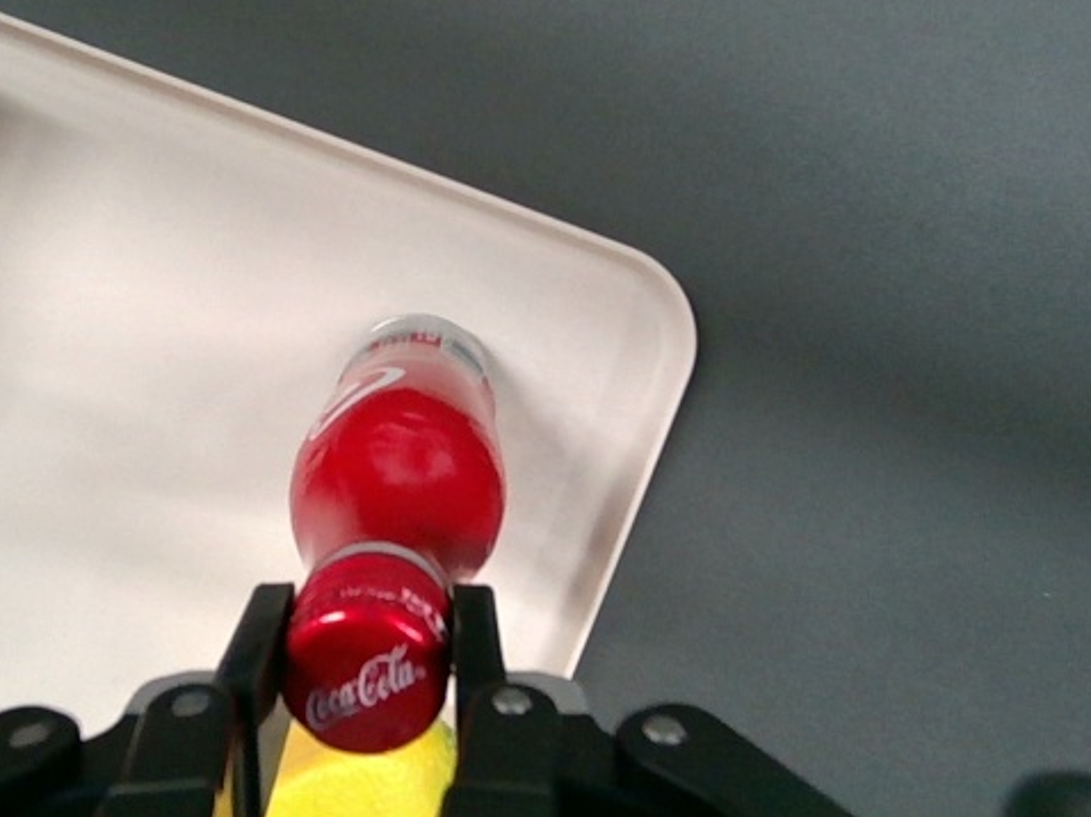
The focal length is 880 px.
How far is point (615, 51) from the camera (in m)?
0.318
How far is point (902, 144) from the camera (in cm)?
31.2
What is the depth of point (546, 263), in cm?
31.7
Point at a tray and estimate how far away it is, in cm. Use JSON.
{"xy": [119, 274], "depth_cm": 32.8}
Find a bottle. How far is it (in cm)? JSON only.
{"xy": [398, 466], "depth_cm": 18.5}
